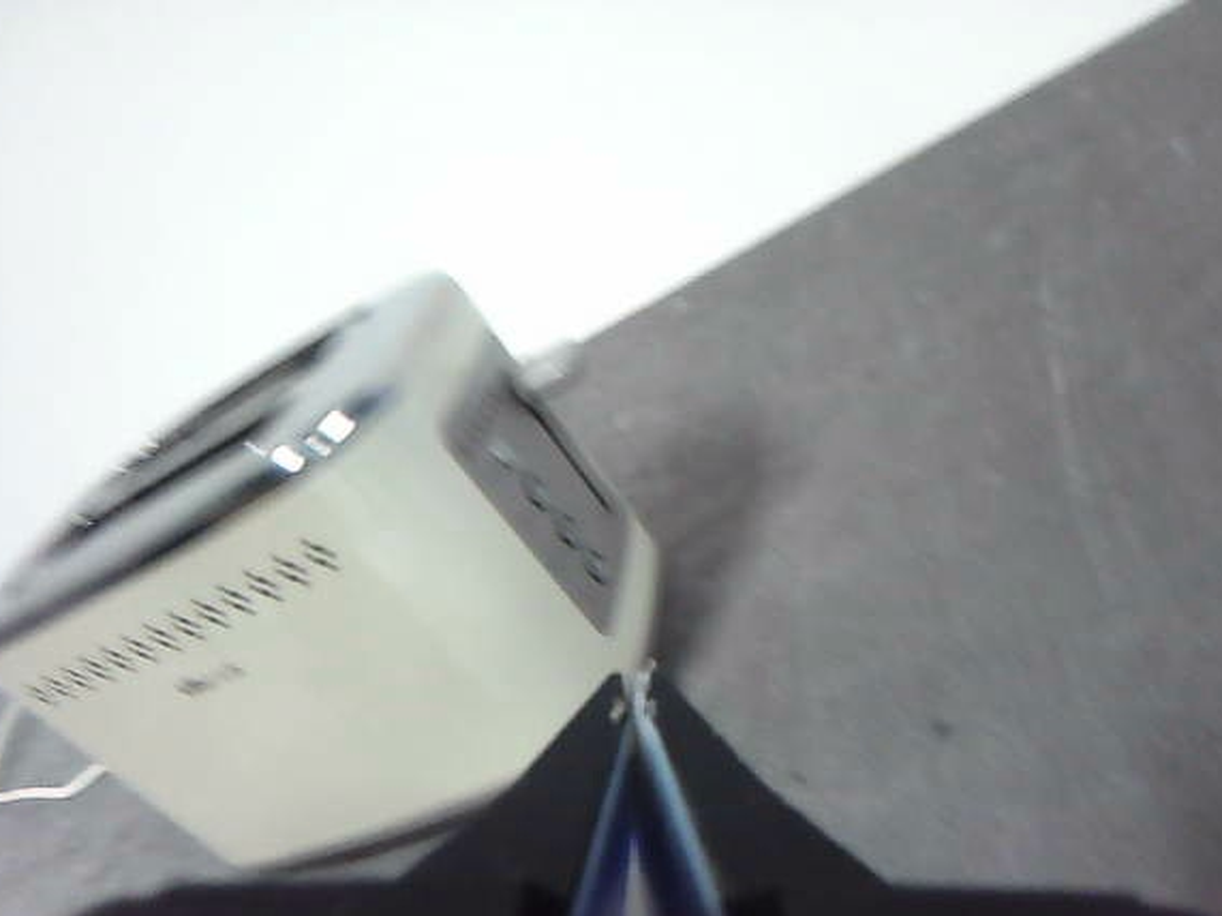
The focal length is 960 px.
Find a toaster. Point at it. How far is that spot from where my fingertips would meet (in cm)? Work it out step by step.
Where the fingertips would meet: at (643, 741), depth: about 12.3 cm
Toaster: at (341, 643), depth: about 34.7 cm
Forward = object depth - fingertip depth = 34.7 - 12.3 = 22.4 cm
Right of the fingertips: about -10.7 cm
Down from the fingertips: about 1.8 cm
Straight-line distance = sqrt(forward^2 + right^2 + down^2) = sqrt(22.4^2 + (-10.7)^2 + 1.8^2) = 24.9 cm
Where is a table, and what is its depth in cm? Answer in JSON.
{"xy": [1004, 493], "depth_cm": 38.5}
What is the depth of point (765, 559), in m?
0.44
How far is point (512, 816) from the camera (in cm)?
9.0
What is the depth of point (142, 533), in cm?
33.9
